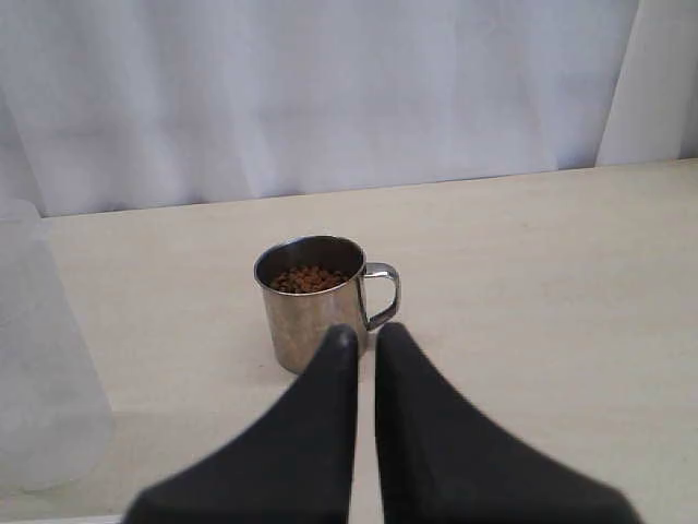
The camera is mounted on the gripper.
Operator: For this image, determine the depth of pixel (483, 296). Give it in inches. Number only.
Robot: 20
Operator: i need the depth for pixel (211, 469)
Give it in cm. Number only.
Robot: 6
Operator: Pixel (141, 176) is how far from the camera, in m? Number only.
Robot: 0.74
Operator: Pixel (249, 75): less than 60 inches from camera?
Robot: Yes.
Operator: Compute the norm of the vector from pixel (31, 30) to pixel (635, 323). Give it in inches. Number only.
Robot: 28
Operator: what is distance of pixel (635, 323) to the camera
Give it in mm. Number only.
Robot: 456
